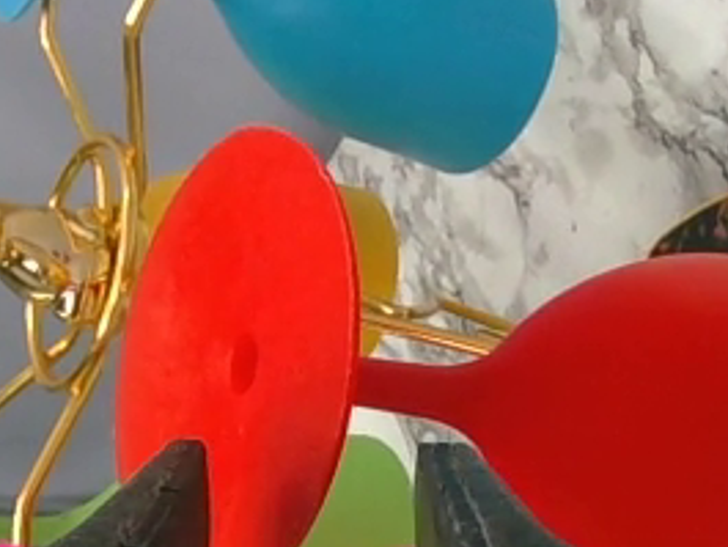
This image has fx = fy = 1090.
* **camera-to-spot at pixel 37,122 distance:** 70 cm
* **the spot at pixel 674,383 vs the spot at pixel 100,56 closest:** the spot at pixel 674,383
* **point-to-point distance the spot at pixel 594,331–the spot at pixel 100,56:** 54 cm
